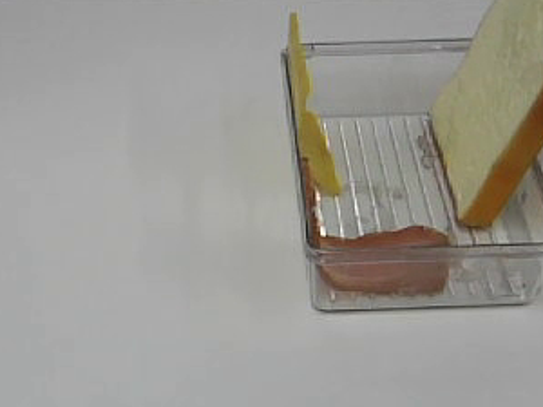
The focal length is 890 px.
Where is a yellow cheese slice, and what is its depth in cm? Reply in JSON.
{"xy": [310, 136], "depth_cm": 52.2}
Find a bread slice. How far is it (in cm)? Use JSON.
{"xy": [536, 46], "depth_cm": 46.5}
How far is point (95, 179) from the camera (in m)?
0.54
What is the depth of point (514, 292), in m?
0.48
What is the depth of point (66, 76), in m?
0.61
